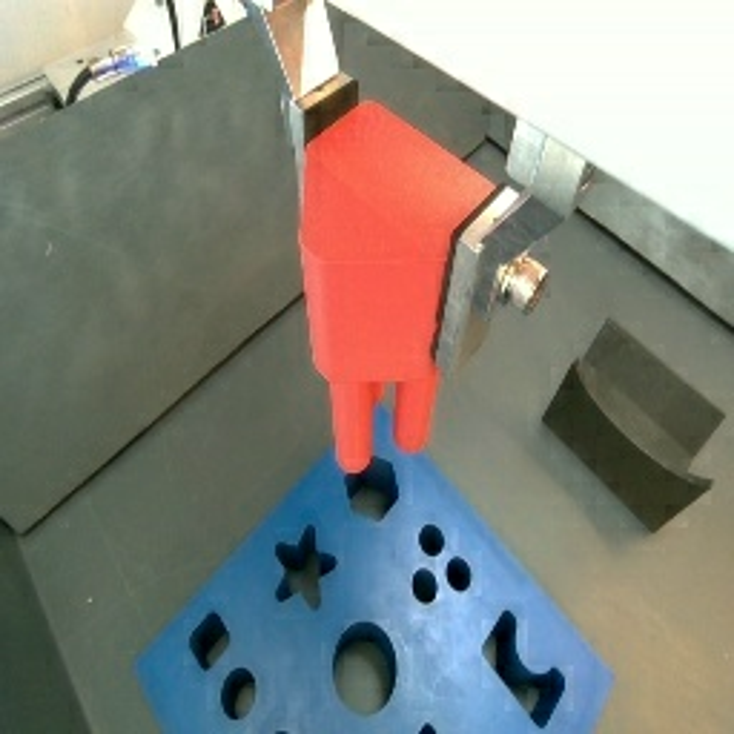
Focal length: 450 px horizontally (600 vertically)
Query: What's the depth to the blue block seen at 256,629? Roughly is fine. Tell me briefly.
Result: Depth: 0.31 m.
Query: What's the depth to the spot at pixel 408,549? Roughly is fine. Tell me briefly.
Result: Depth: 0.33 m.
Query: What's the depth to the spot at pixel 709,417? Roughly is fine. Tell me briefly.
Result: Depth: 0.41 m.
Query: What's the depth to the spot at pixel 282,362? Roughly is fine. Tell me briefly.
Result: Depth: 0.46 m.
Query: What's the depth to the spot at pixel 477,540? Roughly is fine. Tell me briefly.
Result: Depth: 0.34 m.
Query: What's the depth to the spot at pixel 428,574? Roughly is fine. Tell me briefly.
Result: Depth: 0.33 m.
